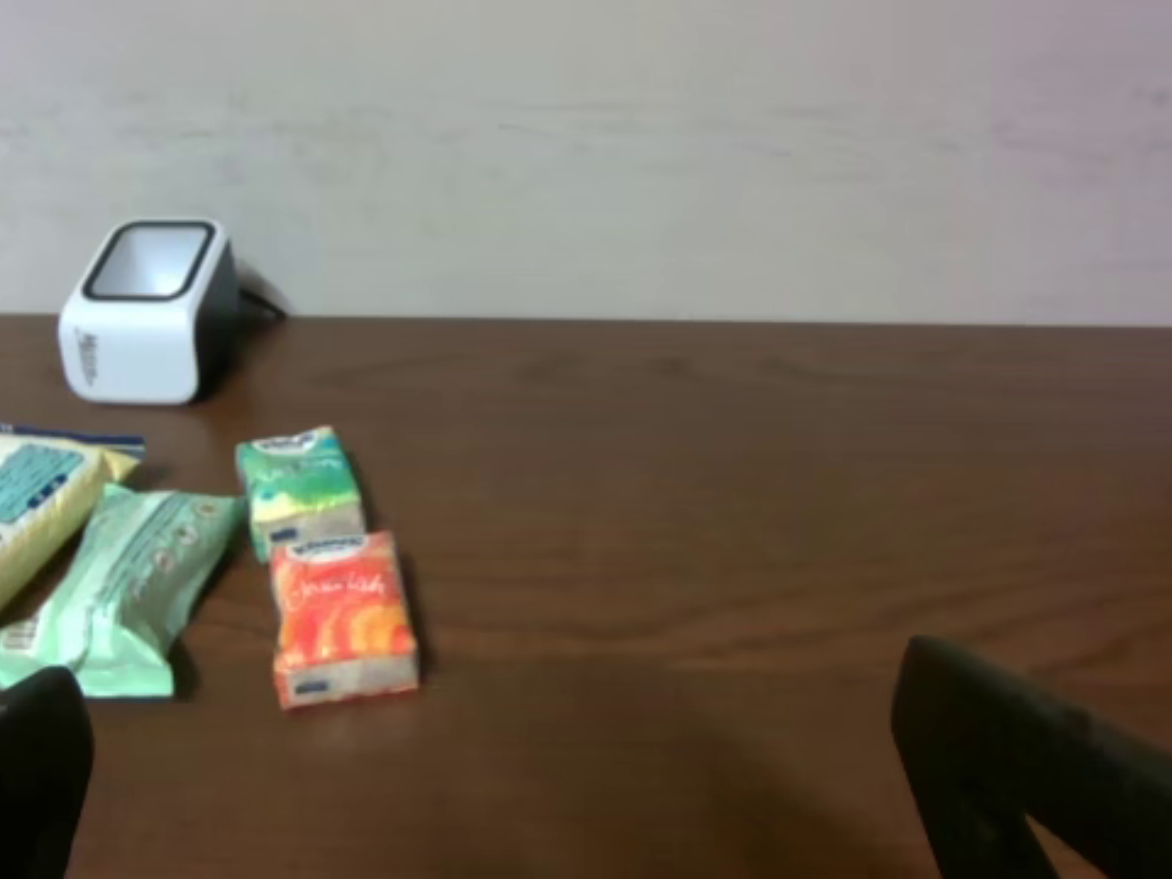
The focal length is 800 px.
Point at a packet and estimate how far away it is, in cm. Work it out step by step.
Pixel: (345, 658)
Edge pixels: (281, 627), (404, 608)
Apparent size = √((404 − 281)² + (627 − 608)²) = 124 px
Real size ≈ 4.6 cm
Depth = focal length × real size ÷ apparent size = 800 × 4.6 ÷ 124 = 29.7 cm
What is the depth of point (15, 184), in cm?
58.7
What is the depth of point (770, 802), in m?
0.262
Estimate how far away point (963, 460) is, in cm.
43.5
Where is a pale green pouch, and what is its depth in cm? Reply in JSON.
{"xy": [106, 623], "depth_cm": 29.1}
